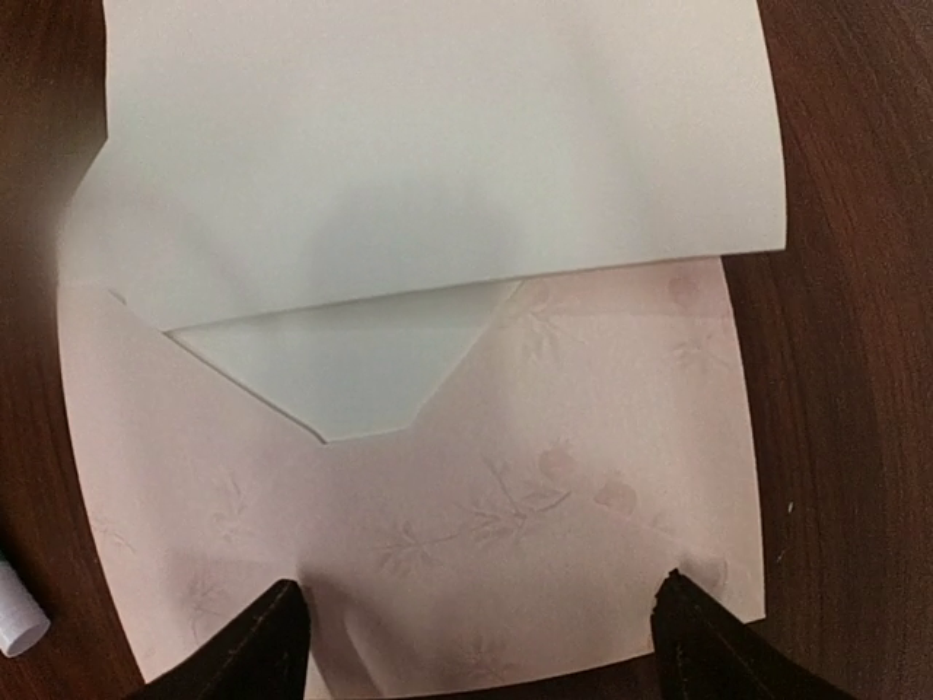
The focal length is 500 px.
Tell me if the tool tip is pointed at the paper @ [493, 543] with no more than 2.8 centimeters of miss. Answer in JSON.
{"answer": true}
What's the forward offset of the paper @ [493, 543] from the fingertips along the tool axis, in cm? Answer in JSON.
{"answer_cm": 0.8}
